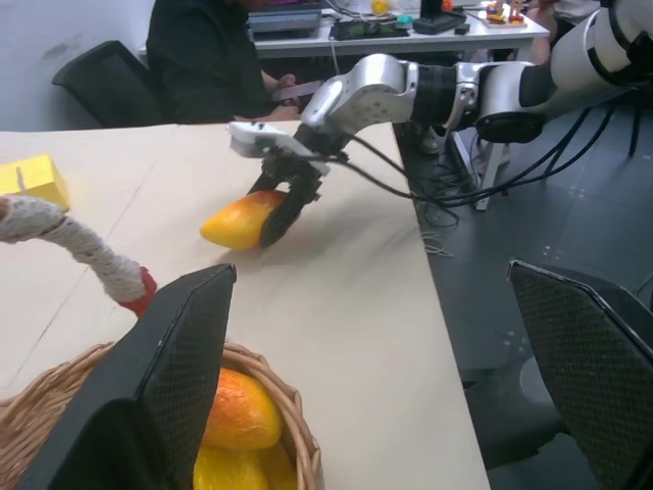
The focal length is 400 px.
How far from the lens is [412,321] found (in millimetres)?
377

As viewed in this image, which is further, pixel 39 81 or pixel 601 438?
pixel 39 81

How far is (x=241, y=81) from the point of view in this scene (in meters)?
0.990

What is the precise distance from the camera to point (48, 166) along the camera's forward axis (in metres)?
0.546

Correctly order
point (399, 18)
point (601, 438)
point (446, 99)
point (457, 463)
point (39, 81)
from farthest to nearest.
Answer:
point (399, 18), point (39, 81), point (446, 99), point (457, 463), point (601, 438)

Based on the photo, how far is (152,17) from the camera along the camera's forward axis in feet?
3.029

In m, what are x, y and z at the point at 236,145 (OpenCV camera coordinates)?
(-0.085, -0.095, 0.383)

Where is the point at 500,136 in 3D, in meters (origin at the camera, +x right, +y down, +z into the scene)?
(0.174, -0.109, 0.398)

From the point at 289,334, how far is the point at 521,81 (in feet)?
1.053

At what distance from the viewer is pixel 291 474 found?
0.763ft

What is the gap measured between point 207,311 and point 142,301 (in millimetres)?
169

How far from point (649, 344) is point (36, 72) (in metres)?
1.117

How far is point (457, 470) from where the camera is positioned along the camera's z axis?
0.283 metres

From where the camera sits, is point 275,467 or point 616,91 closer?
point 275,467

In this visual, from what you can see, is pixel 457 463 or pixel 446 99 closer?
pixel 457 463

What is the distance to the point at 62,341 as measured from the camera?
381 mm

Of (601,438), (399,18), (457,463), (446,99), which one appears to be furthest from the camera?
(399,18)

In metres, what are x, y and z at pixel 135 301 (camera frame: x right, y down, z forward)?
(-0.107, 0.032, 0.225)

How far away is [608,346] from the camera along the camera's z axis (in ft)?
0.220

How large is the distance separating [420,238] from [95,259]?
341 millimetres

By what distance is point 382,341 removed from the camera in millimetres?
362

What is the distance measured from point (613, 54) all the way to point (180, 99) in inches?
34.89

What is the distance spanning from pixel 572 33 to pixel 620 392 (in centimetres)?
37.3
